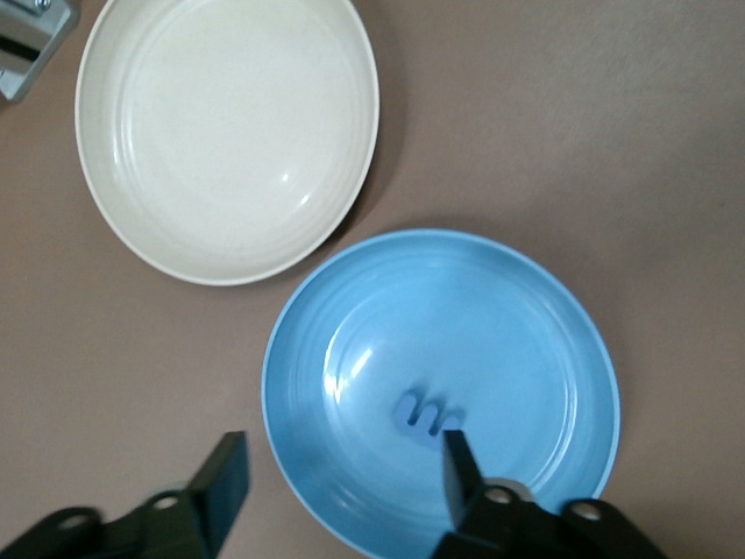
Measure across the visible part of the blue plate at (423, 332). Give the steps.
Real span ≈ 19.5 cm
Edge pixels: (271, 443), (595, 328)
Span in pixels = sqrt((595 - 271)^2 + (443 - 328)^2) = 344 px
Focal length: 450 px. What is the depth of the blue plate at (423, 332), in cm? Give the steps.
Depth = focal length * real span / span in pixels = 450 * 19.5 / 344 = 25.5 cm
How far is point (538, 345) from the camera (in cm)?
25.4
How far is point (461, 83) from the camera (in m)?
0.254
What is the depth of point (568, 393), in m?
0.250
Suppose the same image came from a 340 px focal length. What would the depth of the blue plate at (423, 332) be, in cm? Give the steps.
Depth = focal length * real span / span in pixels = 340 * 19.5 / 344 = 19.3 cm
